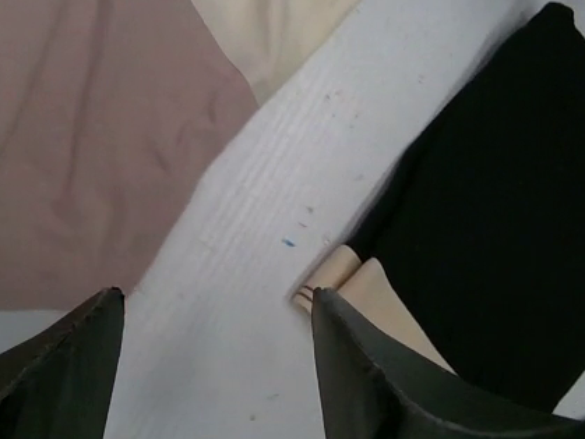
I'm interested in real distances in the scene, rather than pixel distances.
| distance from the spot at x=126, y=87 to the spot at x=549, y=388 | 27.6 cm |
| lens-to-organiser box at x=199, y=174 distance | Not found |
| camera range to the spot at x=66, y=0 | 18.6 cm |
| depth diff the black cloth at x=548, y=174 - the spot at x=296, y=123 | 7.2 cm |
